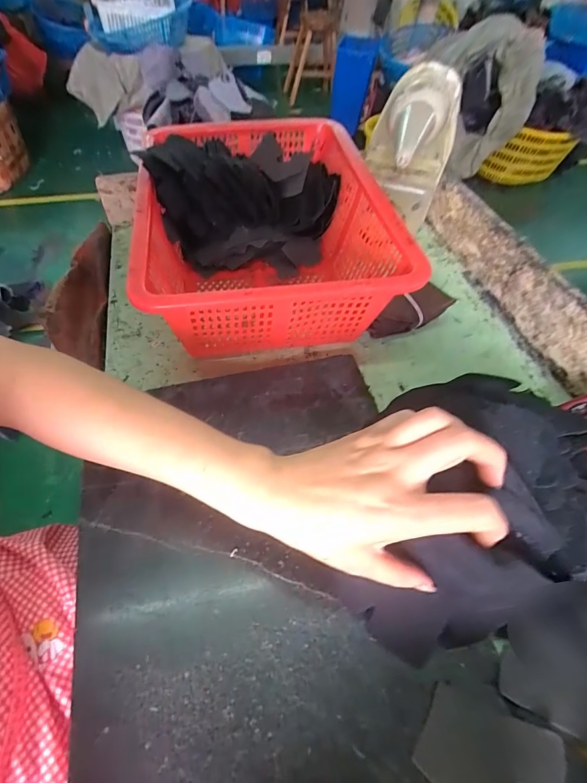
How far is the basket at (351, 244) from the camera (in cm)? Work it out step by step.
Endpoints: (127, 263), (430, 263)
Real span ≈ 39.7 cm
Span in pixels = 430 - 127 = 303 px
Focal length ≈ 380 px
Depth = focal length · real span / span in pixels = 380 · 39.7 / 303 = 49.8 cm
